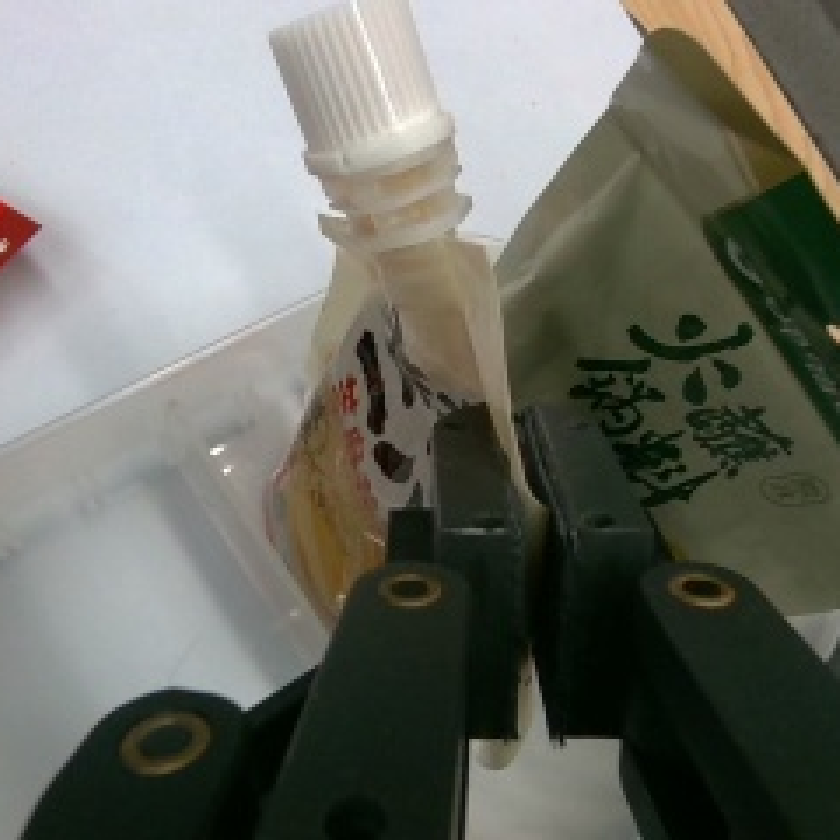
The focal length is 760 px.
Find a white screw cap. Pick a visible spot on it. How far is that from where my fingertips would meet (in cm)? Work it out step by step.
Where the fingertips would meet: pixel (503, 463), depth ~ 11.2 cm
White screw cap: pixel (348, 54), depth ~ 8.4 cm
Forward = object depth - fingertip depth = 8.4 - 11.2 = -2.8 cm
Right of the fingertips ~ -1.9 cm
Down from the fingertips ~ -4.7 cm
Total distance = sqrt(forward**2 + right**2 + down**2) = sqrt((-2.8)**2 + (-1.9)**2 + (-4.7)**2) = 5.8 cm
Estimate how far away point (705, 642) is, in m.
0.064
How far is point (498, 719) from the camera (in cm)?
8.1
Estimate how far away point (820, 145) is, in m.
1.273
